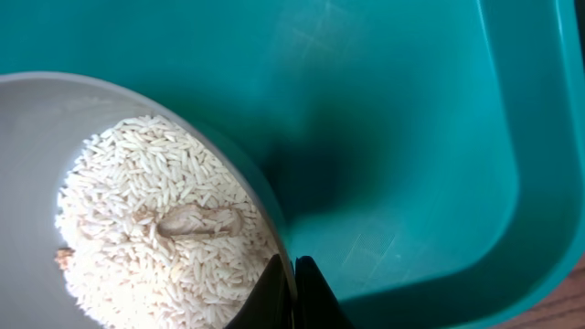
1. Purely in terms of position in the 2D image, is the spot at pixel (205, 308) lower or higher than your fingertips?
lower
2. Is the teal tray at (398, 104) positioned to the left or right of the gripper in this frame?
right
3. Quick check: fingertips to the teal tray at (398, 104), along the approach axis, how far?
approx. 4 centimetres
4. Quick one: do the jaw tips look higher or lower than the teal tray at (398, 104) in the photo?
lower
